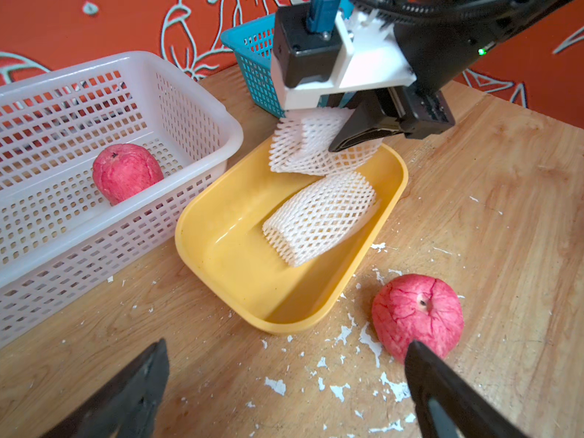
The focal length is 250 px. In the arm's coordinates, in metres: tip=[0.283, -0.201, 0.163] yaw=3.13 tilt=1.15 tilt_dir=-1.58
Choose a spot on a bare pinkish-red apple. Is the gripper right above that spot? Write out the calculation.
Bare pinkish-red apple: pixel (416, 317)
Spot straight below the gripper: (287, 393)
Offset right in the picture ≈ 0.099 m
Offset up in the picture ≈ 0.040 m
Picture right, in the arm's axes = (cos(yaw), sin(yaw)) = (cos(3.13), sin(3.13)) = (-1.000, 0.012)
Picture up, in the arm's axes = (-sin(yaw), cos(yaw)) = (-0.012, -1.000)
Move = offset right · picture right + offset up · picture up = 0.099 · (-1.000, 0.012) + 0.040 · (-0.012, -1.000) = (-0.099, -0.039) m
New position = tip + move = (0.283, -0.201) + (-0.099, -0.039) = (0.184, -0.240) m
Length of the move = √((-0.099)² + (-0.039)²) = 0.106 m
Lined up (within 0.02 m)? 0.106 ≥ 0.02, so no
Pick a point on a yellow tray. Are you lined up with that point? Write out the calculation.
Yellow tray: pixel (235, 268)
Spot straight below the gripper: (287, 393)
Offset right in the picture ≈ -0.057 m
Offset up in the picture ≈ 0.107 m
Picture right, in the arm's axes = (cos(yaw), sin(yaw)) = (cos(3.13), sin(3.13)) = (-1.000, 0.012)
Picture up, in the arm's axes = (-sin(yaw), cos(yaw)) = (-0.012, -1.000)
Move = offset right · picture right + offset up · picture up = -0.057 · (-1.000, 0.012) + 0.107 · (-0.012, -1.000) = (0.056, -0.108) m
New position = tip + move = (0.283, -0.201) + (0.056, -0.108) = (0.339, -0.309) m
Length of the move = √(0.056² + (-0.108)²) = 0.122 m
Lined up (within 0.02 m)? 0.122 ≥ 0.02, so no
